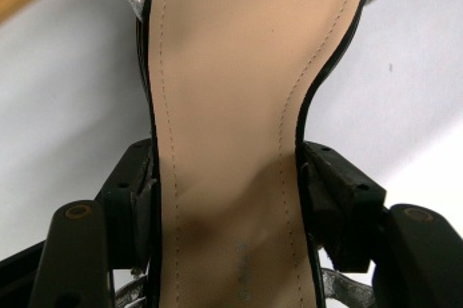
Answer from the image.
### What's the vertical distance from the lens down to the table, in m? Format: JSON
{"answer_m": 0.150}

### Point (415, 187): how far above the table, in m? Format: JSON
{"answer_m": 0.000}

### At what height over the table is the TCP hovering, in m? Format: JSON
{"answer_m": 0.039}

